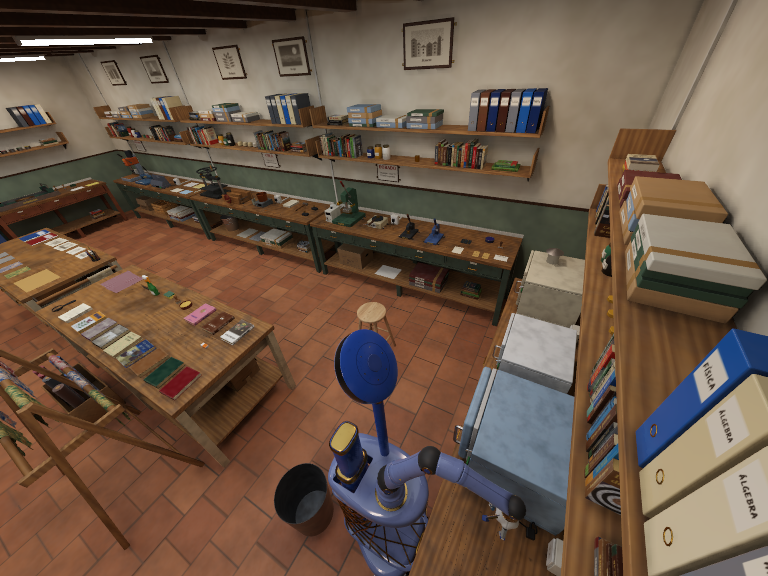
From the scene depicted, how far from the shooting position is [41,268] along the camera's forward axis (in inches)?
139.71

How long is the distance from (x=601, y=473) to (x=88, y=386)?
9.072ft

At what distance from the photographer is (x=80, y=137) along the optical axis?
20.354 ft

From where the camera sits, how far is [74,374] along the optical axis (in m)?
2.043

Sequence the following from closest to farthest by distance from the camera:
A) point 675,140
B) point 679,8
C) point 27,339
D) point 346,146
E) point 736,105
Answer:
point 736,105 → point 675,140 → point 679,8 → point 346,146 → point 27,339

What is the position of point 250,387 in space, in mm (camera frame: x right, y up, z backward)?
(-1256, -936, -2812)

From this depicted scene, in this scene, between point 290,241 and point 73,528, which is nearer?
point 73,528

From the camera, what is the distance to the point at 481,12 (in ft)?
8.104

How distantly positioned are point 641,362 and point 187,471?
313.9 cm

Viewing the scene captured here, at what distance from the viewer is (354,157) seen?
140.84 inches

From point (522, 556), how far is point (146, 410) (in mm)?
3362

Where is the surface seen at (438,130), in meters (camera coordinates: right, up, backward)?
(0.530, 1.531, -2.904)

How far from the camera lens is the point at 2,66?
516.4 centimetres

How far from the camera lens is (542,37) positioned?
237.9 cm

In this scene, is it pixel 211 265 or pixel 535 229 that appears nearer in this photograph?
pixel 535 229

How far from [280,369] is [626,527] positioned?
273.7 centimetres

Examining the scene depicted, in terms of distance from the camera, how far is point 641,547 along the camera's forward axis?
18.43 inches

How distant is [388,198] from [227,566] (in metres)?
3.774

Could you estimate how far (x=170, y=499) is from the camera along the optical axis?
91.10 inches

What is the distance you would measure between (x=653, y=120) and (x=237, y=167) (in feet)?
17.686

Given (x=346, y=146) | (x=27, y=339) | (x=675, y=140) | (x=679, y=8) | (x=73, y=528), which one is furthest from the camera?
(x=27, y=339)

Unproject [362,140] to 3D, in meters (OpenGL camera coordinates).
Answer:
(-0.263, 1.804, -3.655)

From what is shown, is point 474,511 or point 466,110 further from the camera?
point 466,110
